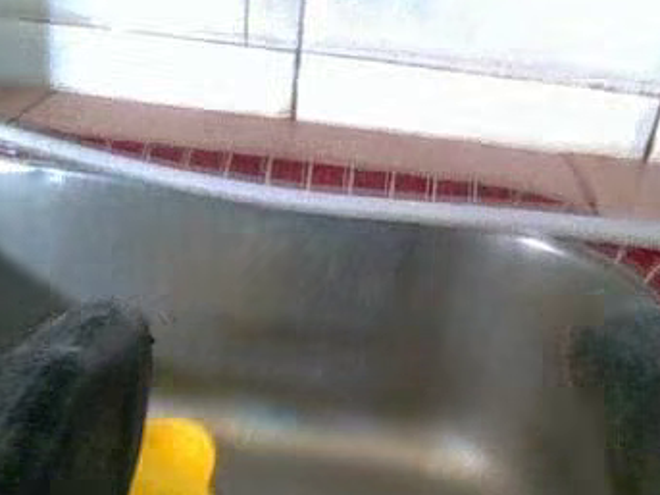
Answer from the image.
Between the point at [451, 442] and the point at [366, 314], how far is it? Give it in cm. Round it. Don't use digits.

Eight centimetres.

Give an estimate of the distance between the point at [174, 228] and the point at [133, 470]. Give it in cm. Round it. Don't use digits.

Twenty-seven centimetres.

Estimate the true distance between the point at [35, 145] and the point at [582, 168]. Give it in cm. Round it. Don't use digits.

Twenty-six centimetres.

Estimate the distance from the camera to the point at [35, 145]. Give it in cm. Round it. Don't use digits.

Thirty-five centimetres.

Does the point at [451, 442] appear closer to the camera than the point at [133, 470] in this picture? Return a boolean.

False

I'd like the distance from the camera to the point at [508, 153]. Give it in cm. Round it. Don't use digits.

Forty-one centimetres.

